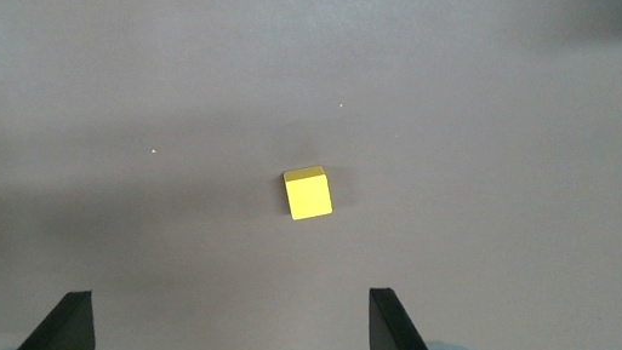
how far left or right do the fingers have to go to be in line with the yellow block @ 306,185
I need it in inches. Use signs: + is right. 2.6
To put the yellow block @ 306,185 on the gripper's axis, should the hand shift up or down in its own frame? down
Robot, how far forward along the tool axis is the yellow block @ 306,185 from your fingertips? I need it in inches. 15.6
